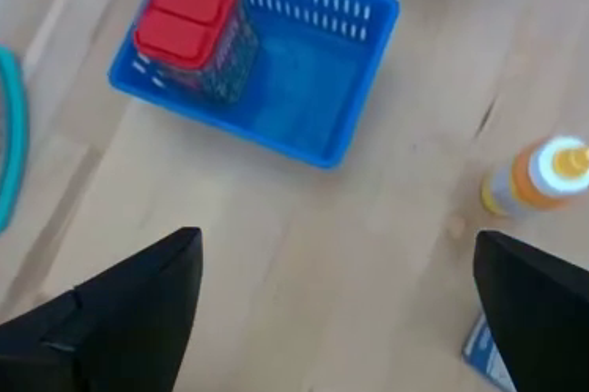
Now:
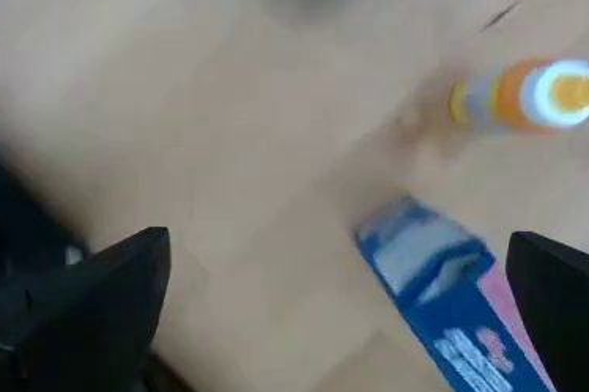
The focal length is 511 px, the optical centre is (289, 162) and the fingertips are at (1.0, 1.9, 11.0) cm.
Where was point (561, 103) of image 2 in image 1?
[567, 174]
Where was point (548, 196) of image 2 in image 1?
out of view
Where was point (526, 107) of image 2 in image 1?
[542, 188]
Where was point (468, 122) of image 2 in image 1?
[505, 211]
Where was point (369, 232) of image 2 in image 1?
[471, 344]
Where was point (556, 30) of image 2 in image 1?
[540, 105]
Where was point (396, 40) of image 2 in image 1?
[413, 172]
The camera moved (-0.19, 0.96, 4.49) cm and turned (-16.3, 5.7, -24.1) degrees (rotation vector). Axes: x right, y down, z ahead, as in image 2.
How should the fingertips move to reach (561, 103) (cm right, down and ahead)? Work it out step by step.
In image 1: (567, 174)
Lens distortion: small
With the camera's turn undone = (567, 174) rotated by (16.3, -5.7, 24.1) degrees = (508, 132)
Shift in x = 508 - 561 = -53 px
Pixels from centre = 508 - 289 = 219 px
Depth = (focal length * move right - pixels from centre * move ahead) / shift = (511 * (-0.19) - 219 * 4.49) / (-53) = (-97.09 - 983.31) / (-53) = -1080.4 / (-53) = 20.4 cm
Right of the camera = (x - centre x) * depth / focal length = (561 - 289) * 20.4 / 511 = 10.9 cm
Down from the camera = (y - centre y) * depth / focal length = (103 - 162) * 20.4 / 511 = -2.4 cm
From the fingertips = (right, down, depth) - fingertips = (10.9, -2.4, 20.4) - (1.0, 1.9, 11.0) = (9.9, -4.3, 9.4) cm
Between the fingers? no
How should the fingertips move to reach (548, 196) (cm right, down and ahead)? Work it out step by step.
In image 1: out of view, so can't triangulate
Depth ~ 31.0 cm
Right of the camera = (x - centre x) * depth / focal length = (548 - 289) * 31.0 / 511 = 15.7 cm
Down from the camera = (y - centre y) * depth / focal length = (196 - 162) * 31.0 / 511 = 2.1 cm
From the fingertips = (right, down, depth) - fingertips = (15.7, 2.1, 31.0) - (1.0, 1.9, 11.0) = (14.7, 0.2, 20.0) cm
Between the fingers? no
